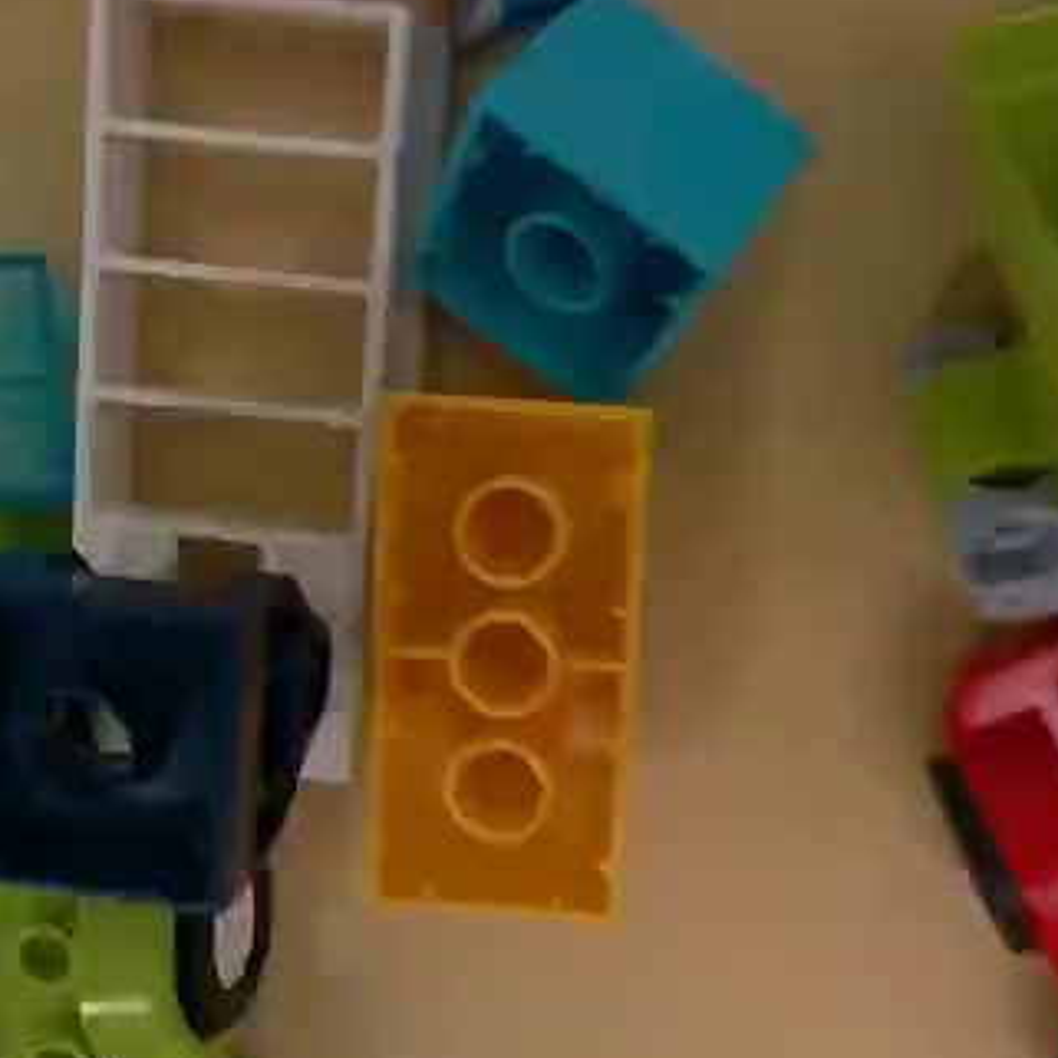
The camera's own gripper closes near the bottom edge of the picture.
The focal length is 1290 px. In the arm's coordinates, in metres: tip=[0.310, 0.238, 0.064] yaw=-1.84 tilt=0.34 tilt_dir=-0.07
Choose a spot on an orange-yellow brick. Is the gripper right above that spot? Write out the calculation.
Orange-yellow brick: pixel (505, 815)
Spot straight below the gripper: (642, 781)
Error right in the picture ≈ -0.016 m
Error up in the picture ≈ -0.005 m
Picture right, in the arm's axes = (cos(yaw), sin(yaw)) = (cos(-1.84), sin(-1.84)) = (-0.266, -0.964)
Picture up, in the arm's axes = (-sin(yaw), cos(yaw)) = (0.964, -0.266)
Move = error right · picture right + error up · picture up = -0.016 · (-0.266, -0.964) + (-0.005) · (0.964, -0.266) = (-0.001, 0.017) m
Target = tip + move = (0.310, 0.238) + (-0.001, 0.017) = (0.309, 0.255) m
Length of the move = √((-0.001)² + 0.017²) = 0.017 m
Lined up (within 0.02 m)? 0.017 < 0.02, so yes
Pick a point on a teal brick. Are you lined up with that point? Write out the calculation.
Teal brick: pixel (654, 126)
Spot straight below the gripper: (642, 781)
Error right in the picture ≈ 0.002 m
Error up in the picture ≈ 0.077 m
Picture right, in the arm's axes = (cos(yaw), sin(yaw)) = (cos(-1.84), sin(-1.84)) = (-0.266, -0.964)
Picture up, in the arm's axes = (-sin(yaw), cos(yaw)) = (0.964, -0.266)
Move = error right · picture right + error up · picture up = 0.002 · (-0.266, -0.964) + 0.077 · (0.964, -0.266) = (0.074, -0.022) m
Target = tip + move = (0.310, 0.238) + (0.074, -0.022) = (0.384, 0.216) m
Length of the move = √(0.074² + (-0.022)²) = 0.077 m
Lined up (within 0.02 m)? 0.077 ≥ 0.02, so no
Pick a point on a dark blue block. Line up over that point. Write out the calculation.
Dark blue block: pixel (80, 835)
Spot straight below the gripper: (642, 781)
Error right in the picture ≈ -0.060 m
Error up in the picture ≈ -0.001 m
Picture right, in the arm's axes = (cos(yaw), sin(yaw)) = (cos(-1.84), sin(-1.84)) = (-0.266, -0.964)
Picture up, in the arm's axes = (-sin(yaw), cos(yaw)) = (0.964, -0.266)
Move = error right · picture right + error up · picture up = -0.060 · (-0.266, -0.964) + (-0.001) · (0.964, -0.266) = (0.015, 0.058) m
Target = tip + move = (0.310, 0.238) + (0.015, 0.058) = (0.325, 0.296) m
Length of the move = √(0.015² + 0.058²) = 0.060 m
Already lined up (within 0.02 m)? 0.060 ≥ 0.02, so no
